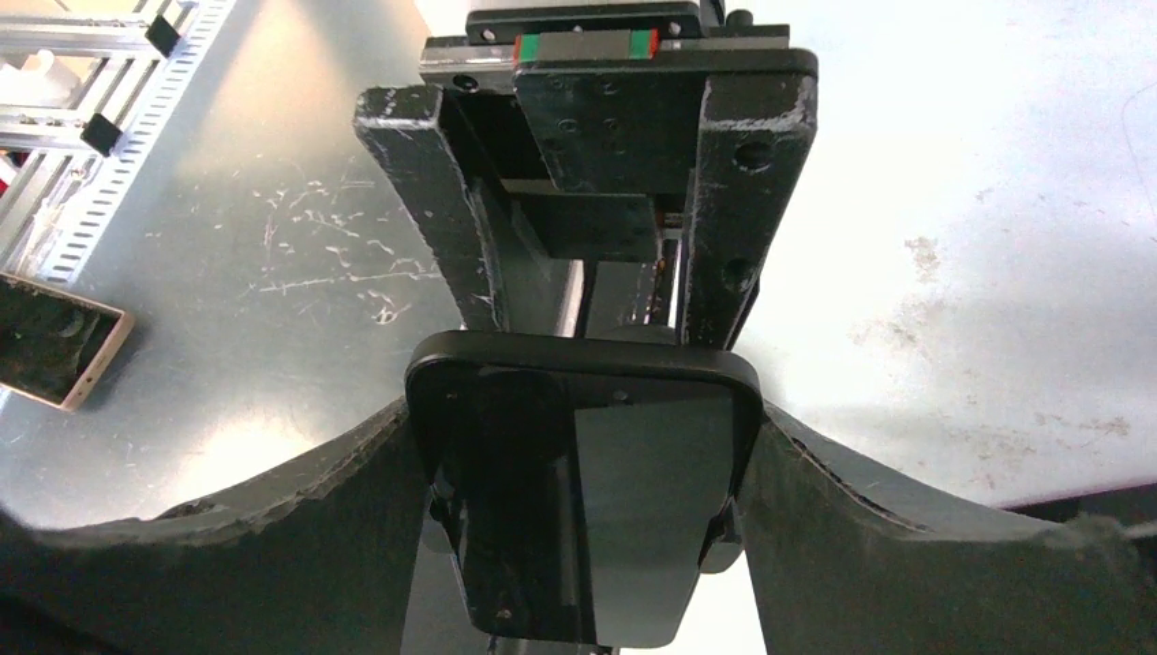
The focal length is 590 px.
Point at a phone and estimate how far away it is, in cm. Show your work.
Location: (62, 330)
Edges: (34, 399), (68, 294)
Size in the image = √((68 - 34)² + (399 - 294)²) = 110 px
Real size ≈ 8.3 cm
Distance = focal length · real size / size in the image = 590 · 8.3 / 110 = 44.5 cm
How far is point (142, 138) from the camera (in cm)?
53.1
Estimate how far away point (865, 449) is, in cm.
35.1
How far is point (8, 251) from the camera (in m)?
0.493
